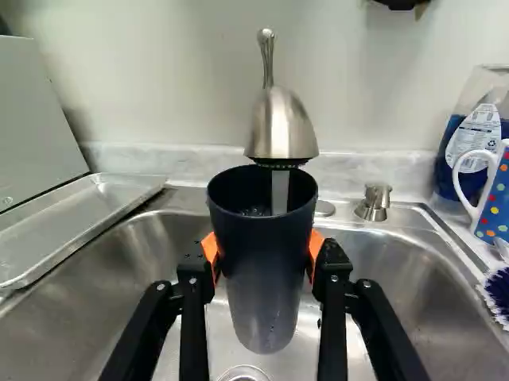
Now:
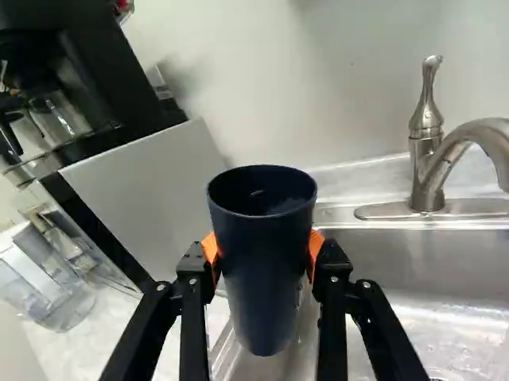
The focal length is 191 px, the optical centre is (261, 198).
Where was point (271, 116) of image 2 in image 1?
[136, 69]
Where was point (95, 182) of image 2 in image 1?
out of view
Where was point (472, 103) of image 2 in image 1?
[321, 109]
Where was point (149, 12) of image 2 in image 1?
out of view
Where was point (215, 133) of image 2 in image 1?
[65, 75]
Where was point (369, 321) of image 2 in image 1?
on the gripper
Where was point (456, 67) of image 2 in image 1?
[311, 69]
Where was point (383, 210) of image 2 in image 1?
hidden
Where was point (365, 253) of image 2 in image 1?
hidden
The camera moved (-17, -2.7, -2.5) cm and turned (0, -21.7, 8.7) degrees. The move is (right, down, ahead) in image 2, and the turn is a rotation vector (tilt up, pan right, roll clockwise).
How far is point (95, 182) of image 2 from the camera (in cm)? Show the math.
Match in image 1: out of view, so can't triangulate
Depth: about 31.5 cm
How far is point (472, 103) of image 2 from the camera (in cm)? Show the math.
Match in image 1: (321, 109)
Lens distortion: too large to triangulate
Depth: about 34.0 cm
